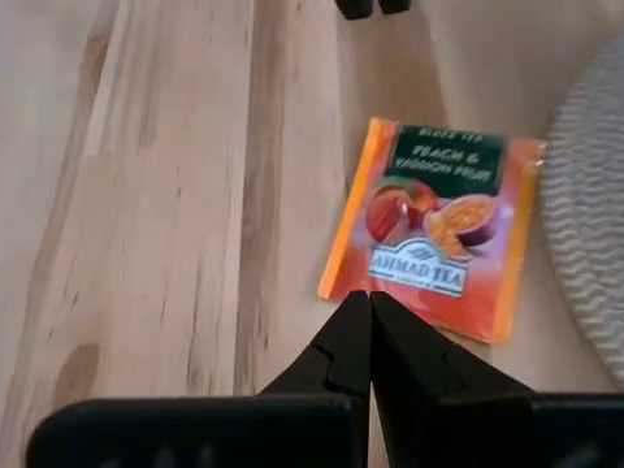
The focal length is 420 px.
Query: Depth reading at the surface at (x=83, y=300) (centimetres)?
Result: 18.0 cm.
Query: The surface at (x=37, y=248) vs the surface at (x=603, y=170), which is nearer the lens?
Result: The surface at (x=603, y=170).
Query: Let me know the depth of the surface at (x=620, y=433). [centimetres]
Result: 3.4 cm.
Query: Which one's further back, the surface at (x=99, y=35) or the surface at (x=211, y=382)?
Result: The surface at (x=99, y=35).
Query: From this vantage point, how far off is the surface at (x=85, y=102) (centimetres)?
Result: 23.2 cm.
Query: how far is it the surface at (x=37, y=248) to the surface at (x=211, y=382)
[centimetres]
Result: 11.1 cm.
